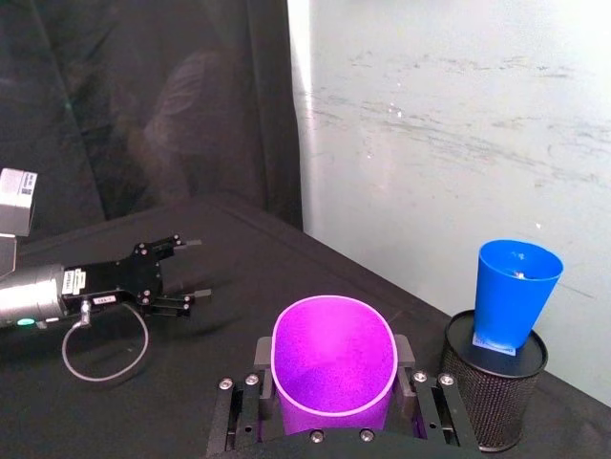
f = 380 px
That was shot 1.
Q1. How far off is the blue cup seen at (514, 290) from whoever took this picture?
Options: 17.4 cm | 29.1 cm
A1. 29.1 cm

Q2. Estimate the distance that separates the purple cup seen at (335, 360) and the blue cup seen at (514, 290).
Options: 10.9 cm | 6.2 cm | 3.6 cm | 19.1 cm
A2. 19.1 cm

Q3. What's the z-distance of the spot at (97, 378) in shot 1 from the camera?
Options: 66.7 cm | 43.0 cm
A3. 43.0 cm

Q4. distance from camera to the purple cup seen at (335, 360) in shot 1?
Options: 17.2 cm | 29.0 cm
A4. 17.2 cm

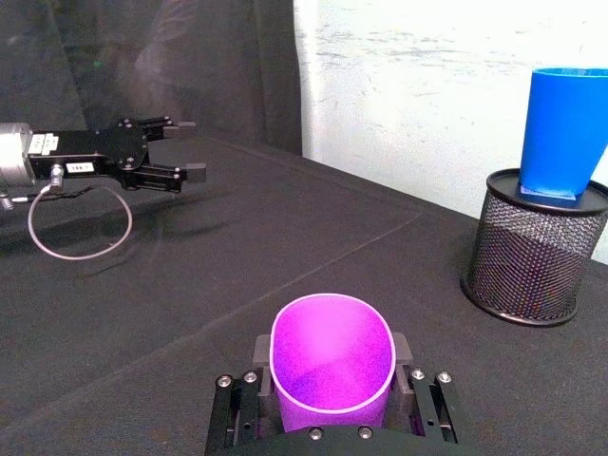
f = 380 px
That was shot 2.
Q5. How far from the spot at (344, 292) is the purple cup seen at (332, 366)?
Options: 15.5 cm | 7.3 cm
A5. 15.5 cm

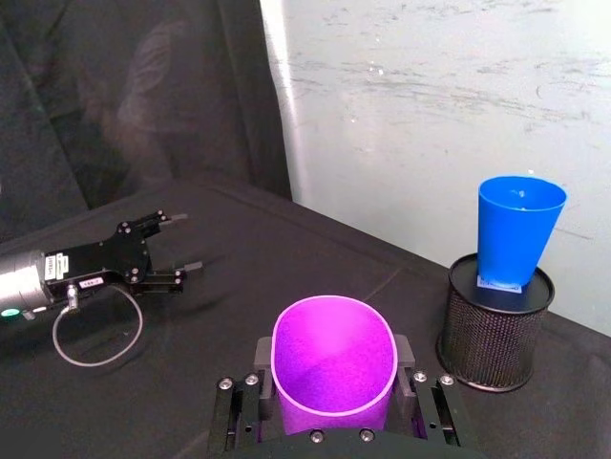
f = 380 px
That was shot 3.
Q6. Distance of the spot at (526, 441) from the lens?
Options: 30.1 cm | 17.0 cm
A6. 30.1 cm

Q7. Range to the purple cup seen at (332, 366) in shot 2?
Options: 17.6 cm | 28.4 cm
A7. 17.6 cm

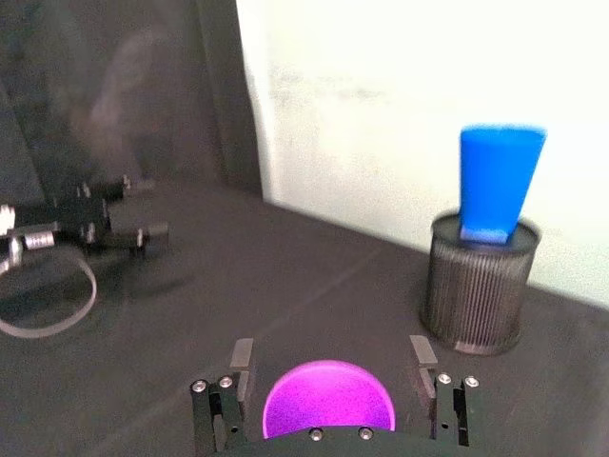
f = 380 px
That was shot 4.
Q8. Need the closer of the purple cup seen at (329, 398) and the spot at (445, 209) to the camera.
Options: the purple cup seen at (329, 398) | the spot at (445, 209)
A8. the purple cup seen at (329, 398)

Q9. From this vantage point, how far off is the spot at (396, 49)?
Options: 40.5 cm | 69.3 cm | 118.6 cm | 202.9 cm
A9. 69.3 cm

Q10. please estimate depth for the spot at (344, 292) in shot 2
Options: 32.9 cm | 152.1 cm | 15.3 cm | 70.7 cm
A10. 32.9 cm

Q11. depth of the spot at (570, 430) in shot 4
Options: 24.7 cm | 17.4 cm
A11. 24.7 cm

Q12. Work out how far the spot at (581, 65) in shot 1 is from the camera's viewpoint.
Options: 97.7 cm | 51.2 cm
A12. 51.2 cm

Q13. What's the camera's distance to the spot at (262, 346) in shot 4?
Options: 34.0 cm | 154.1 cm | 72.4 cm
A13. 34.0 cm

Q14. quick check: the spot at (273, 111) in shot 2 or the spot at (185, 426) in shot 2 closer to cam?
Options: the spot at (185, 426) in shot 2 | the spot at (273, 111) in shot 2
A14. the spot at (185, 426) in shot 2

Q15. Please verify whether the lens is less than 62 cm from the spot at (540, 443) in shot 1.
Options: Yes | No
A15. Yes

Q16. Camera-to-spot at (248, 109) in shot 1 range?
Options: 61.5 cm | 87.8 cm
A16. 87.8 cm

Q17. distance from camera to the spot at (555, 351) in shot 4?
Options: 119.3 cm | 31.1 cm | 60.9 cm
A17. 31.1 cm

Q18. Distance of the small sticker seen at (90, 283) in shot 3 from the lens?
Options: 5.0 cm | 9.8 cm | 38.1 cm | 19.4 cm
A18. 38.1 cm

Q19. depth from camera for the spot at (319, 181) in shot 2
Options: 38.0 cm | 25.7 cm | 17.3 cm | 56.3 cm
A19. 56.3 cm

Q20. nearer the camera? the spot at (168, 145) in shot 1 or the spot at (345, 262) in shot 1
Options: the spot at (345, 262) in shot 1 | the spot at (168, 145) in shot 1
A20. the spot at (345, 262) in shot 1

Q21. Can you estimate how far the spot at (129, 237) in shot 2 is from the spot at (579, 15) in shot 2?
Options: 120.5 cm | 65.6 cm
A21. 65.6 cm

